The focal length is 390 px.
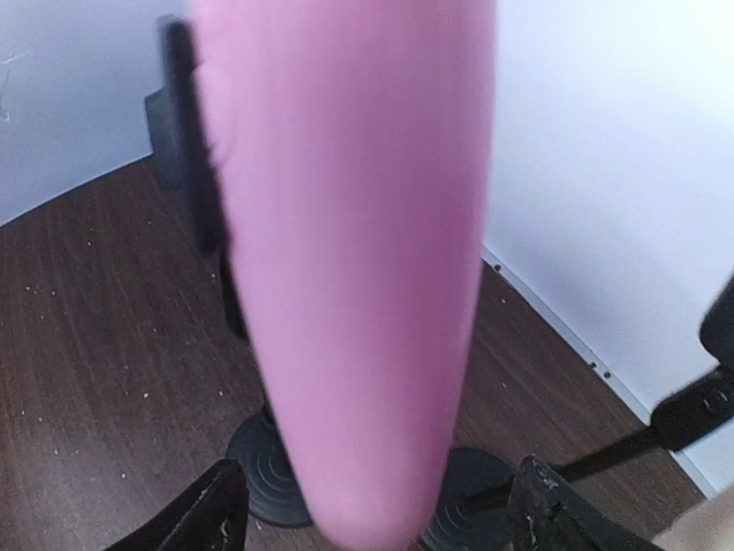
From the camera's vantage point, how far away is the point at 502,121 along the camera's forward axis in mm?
413

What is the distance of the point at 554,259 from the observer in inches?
17.21

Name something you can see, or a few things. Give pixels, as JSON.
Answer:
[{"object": "pink microphone", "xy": [345, 264]}]

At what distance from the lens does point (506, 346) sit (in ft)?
1.360

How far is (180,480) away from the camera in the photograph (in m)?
0.282

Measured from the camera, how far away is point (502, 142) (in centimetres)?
42.6

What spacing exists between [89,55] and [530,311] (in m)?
0.695

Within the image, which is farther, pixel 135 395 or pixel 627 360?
pixel 627 360

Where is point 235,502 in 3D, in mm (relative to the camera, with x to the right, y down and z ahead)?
(-34, 58, 85)

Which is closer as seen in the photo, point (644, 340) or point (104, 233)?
point (644, 340)

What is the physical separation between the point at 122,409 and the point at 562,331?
504mm

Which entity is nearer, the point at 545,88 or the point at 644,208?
the point at 644,208

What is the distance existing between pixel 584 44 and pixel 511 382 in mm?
356

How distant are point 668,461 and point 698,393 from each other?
400mm

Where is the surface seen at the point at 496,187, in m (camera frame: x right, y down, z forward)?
(0.162, -0.110, 0.465)

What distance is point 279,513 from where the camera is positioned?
28.0 cm

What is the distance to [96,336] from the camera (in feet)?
1.134

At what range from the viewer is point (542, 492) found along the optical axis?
73 millimetres
